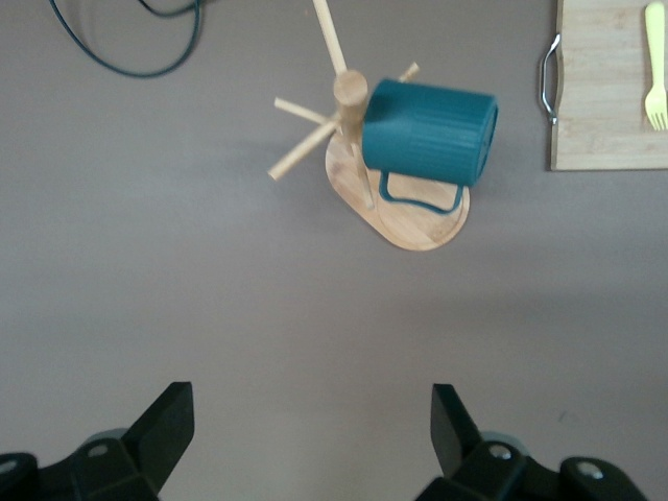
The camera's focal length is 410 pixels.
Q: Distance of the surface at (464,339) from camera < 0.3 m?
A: No
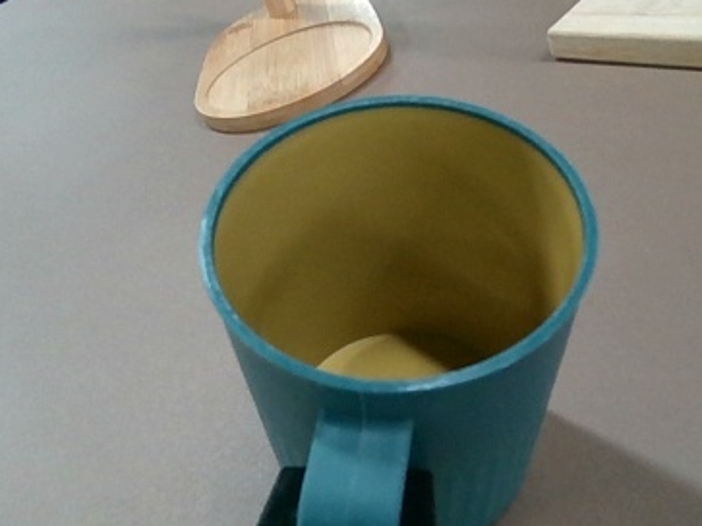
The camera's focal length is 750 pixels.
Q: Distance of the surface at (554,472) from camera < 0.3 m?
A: Yes
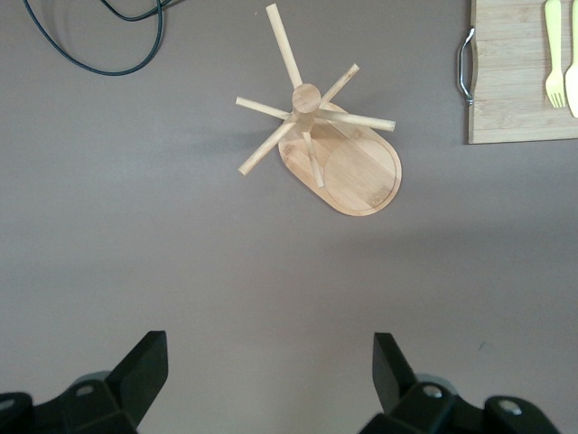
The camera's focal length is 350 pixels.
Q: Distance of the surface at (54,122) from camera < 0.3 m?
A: No
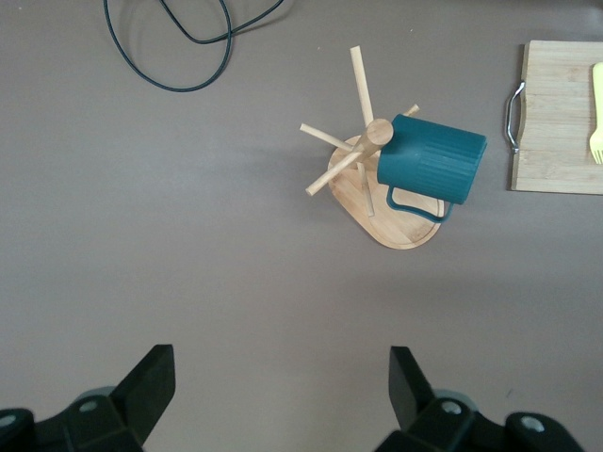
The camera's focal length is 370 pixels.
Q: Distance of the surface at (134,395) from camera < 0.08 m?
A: No
